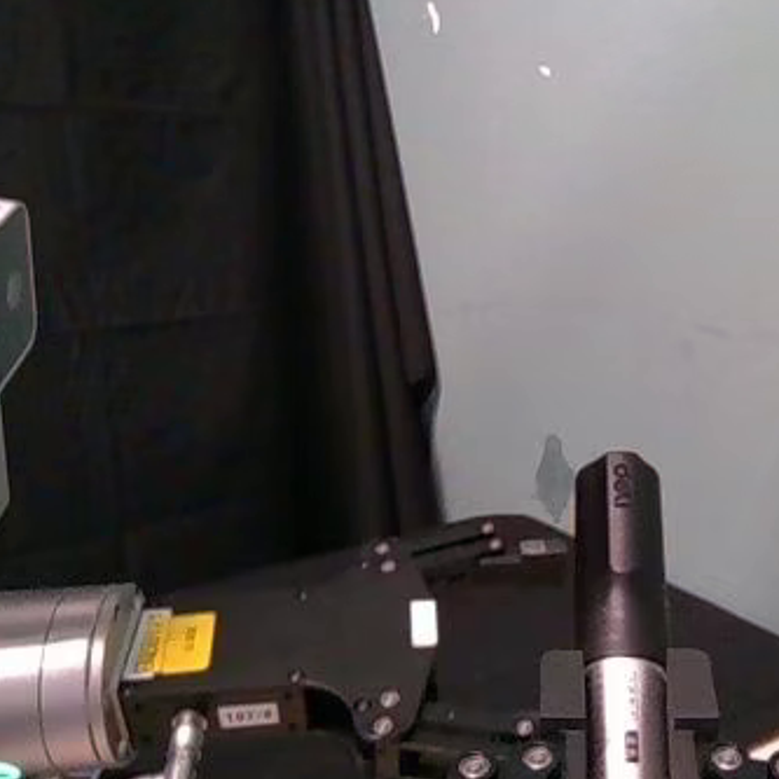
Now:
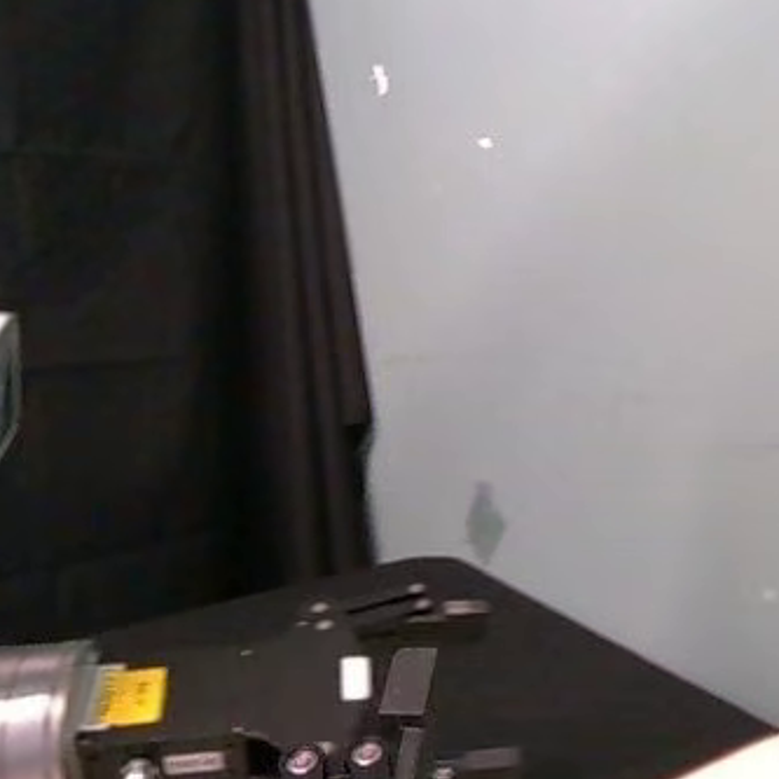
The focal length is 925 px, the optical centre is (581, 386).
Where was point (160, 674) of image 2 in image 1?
[209, 619]
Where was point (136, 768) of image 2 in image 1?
[186, 720]
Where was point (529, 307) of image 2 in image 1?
[597, 246]
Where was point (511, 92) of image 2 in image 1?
[571, 15]
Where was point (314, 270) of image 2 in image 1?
[372, 222]
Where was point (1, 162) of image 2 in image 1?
[51, 117]
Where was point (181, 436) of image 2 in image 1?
[242, 396]
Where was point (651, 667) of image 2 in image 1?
[740, 622]
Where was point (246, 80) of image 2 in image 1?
[296, 26]
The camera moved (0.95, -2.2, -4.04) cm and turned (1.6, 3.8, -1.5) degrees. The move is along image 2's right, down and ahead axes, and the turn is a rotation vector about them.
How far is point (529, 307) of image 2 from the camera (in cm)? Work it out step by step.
In image 1: (597, 246)
Lens distortion: small
Corrected for the turn = (597, 246) rotated by (-1.6, -3.8, 1.5) degrees = (539, 272)
Parallax in y = 272 - 307 = -35 px
Pixels from centre = 272 - 386 = -114 px
Depth = (focal length * move down - pixels from centre * move ahead) / parallax = (925 * (-2.2) - (-114) * (-4.04)) / (-35) = (-2035 - 460.56) / (-35) = -2495.56 / (-35) = 71.3 cm
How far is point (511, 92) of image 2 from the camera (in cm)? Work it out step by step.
In image 1: (571, 15)
Lens distortion: small
Corrected for the turn = (571, 15) rotated by (-1.6, -3.8, 1.5) degrees = (519, 43)
Parallax in y = 43 - 92 = -49 px
Pixels from centre = 43 - 386 = -343 px
Depth = (focal length * move down - pixels from centre * move ahead) / parallax = (925 * (-2.2) - (-343) * (-4.04)) / (-49) = (-2035 - 1385.72) / (-49) = -3420.72 / (-49) = 69.8 cm
